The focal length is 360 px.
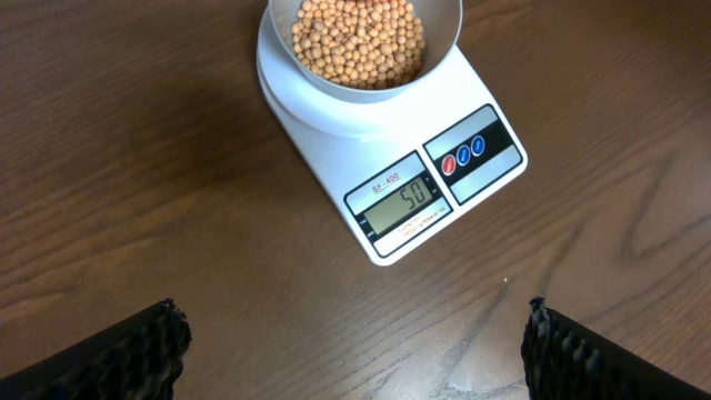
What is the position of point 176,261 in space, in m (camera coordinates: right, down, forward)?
(-0.134, 0.045, 0.265)

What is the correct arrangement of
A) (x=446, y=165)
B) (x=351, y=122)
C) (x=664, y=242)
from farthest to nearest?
(x=664, y=242), (x=446, y=165), (x=351, y=122)

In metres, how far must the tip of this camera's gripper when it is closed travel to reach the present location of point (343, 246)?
0.184

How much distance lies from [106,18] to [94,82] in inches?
2.18

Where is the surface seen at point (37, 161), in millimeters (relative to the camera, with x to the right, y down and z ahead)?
(-239, -29, 265)

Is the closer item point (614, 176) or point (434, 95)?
point (434, 95)

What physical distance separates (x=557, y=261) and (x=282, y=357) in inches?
9.07

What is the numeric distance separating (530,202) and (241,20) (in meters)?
0.285

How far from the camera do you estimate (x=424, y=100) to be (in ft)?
0.903

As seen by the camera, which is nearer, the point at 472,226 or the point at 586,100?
the point at 472,226

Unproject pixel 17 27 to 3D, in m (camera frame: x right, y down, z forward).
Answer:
(-0.265, -0.135, 0.279)

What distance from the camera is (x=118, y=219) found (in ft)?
0.869

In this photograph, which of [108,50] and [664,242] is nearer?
[108,50]

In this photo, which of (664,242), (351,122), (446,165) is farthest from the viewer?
(664,242)

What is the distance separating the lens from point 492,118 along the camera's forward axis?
0.285 metres

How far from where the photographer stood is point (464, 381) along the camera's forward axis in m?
0.273

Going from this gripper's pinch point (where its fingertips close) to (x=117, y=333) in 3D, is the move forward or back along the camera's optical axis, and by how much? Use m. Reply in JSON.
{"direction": "back", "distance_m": 0.021}

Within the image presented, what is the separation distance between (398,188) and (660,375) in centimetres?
21.2

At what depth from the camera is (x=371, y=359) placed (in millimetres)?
269

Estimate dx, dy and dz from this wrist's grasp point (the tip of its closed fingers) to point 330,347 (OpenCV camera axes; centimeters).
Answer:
(-2.0, 7.5, 17.2)

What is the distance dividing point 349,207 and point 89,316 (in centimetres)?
20.0

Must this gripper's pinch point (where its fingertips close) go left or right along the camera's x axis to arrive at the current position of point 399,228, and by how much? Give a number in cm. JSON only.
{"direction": "right", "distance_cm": 3.1}

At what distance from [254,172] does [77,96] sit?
0.489ft

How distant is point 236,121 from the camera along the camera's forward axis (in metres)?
0.285

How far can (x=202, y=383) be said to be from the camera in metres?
0.254

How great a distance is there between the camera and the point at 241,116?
0.286 metres

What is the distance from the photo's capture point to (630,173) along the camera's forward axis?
1.032ft
